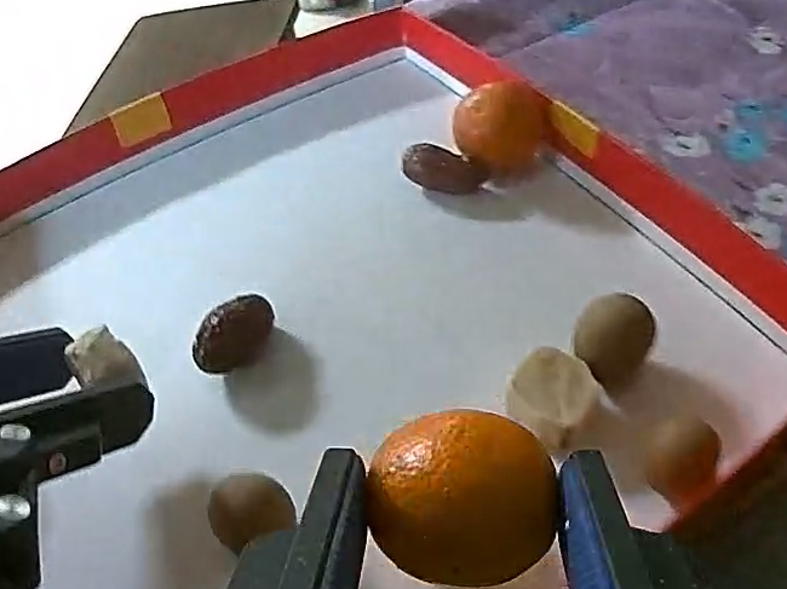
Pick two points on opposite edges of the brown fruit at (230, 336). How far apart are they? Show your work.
Physical size ≈ 3.0 cm
Edge pixels: (199, 368), (266, 300)
Size in pixels = √((266 - 199)² + (368 - 300)²) = 95 px
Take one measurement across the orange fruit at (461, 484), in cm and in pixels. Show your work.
Physical size ≈ 2.9 cm
Edge pixels: (461, 410), (461, 585)
Size in pixels = 585 - 410 = 175 px
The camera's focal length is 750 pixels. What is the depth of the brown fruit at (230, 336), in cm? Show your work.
Distance = focal length · physical size / size in pixels = 750 · 3.0 / 95 = 23.7 cm
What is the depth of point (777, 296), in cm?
21.8
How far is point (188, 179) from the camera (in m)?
0.299
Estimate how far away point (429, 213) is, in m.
0.275
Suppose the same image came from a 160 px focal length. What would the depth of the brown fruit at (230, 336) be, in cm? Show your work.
Distance = focal length · physical size / size in pixels = 160 · 3.0 / 95 = 5.1 cm
